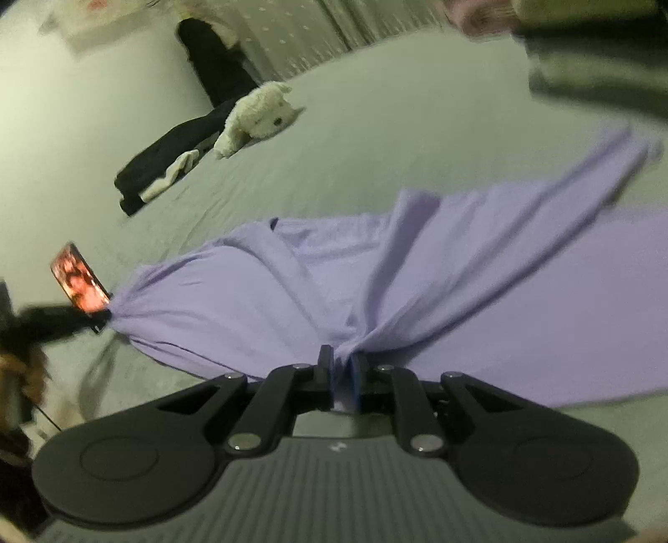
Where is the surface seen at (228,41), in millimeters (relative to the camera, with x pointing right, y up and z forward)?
(-896, 1981, 1937)

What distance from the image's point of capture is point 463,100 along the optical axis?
0.345m

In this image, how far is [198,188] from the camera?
2.127ft

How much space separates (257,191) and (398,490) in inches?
17.34

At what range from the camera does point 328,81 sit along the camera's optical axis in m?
0.846

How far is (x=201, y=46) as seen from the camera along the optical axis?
187.6 cm

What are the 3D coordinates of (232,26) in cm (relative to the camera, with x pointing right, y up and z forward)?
(-87.3, 212.8, 188.3)

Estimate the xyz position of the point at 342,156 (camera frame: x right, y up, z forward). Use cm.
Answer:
(0.9, 15.4, 37.6)

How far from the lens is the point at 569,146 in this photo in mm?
201

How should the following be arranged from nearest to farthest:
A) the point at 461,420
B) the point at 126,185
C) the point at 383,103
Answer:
the point at 461,420 < the point at 383,103 < the point at 126,185

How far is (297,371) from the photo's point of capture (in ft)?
0.319

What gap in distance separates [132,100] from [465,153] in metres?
2.439

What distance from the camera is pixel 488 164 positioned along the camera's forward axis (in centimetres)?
23.6

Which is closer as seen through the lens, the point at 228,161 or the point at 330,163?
the point at 330,163

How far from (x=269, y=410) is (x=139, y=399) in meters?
0.276

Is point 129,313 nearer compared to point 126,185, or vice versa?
point 129,313

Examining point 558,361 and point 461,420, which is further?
point 558,361

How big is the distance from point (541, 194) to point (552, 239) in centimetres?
4.3

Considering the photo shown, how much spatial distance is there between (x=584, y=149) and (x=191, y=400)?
12.45 inches

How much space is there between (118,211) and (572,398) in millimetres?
2199

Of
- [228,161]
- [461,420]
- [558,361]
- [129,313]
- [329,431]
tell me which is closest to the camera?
[461,420]

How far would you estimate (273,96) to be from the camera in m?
0.605

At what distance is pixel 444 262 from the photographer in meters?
0.180
